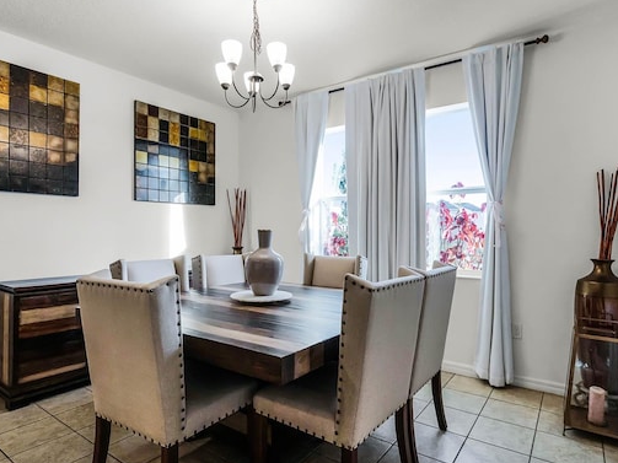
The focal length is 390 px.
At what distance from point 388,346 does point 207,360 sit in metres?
0.71

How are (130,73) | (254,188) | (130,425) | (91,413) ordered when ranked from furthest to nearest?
1. (254,188)
2. (130,73)
3. (91,413)
4. (130,425)

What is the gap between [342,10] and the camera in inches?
99.0

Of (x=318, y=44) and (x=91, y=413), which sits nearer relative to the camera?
(x=91, y=413)

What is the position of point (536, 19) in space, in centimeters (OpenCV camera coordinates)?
(155, -145, 260)

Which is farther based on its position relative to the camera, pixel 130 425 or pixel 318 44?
pixel 318 44

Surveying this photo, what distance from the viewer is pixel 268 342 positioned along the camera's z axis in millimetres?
1493

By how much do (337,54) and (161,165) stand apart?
2.01 meters

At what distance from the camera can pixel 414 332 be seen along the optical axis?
1690 mm

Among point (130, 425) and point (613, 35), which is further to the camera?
point (613, 35)

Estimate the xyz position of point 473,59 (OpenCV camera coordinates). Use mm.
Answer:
(1286, -1342, 2988)

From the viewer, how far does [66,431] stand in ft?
7.47

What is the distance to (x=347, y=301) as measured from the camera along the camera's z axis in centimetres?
139

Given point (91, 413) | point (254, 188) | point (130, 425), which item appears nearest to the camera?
point (130, 425)

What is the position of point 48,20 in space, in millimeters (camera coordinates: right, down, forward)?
(-1784, -1450, 2694)

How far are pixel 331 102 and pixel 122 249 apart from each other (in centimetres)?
247

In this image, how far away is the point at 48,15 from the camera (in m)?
2.63

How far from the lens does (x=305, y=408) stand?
1544 mm

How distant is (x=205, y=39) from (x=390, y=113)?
1.61 metres

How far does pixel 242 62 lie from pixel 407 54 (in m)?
1.37

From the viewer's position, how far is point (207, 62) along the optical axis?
3338 millimetres

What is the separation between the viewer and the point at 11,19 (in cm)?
268

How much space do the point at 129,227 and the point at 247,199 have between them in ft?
4.68
